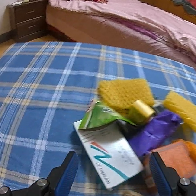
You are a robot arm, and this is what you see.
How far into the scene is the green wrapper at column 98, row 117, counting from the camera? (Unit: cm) 15.8
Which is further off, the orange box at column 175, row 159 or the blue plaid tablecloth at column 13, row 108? blue plaid tablecloth
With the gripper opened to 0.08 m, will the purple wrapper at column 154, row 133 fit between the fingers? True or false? True.
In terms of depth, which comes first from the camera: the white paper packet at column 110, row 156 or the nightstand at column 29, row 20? white paper packet
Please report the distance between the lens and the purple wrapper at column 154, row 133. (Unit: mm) 172
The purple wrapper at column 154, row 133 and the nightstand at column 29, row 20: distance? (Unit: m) 1.773
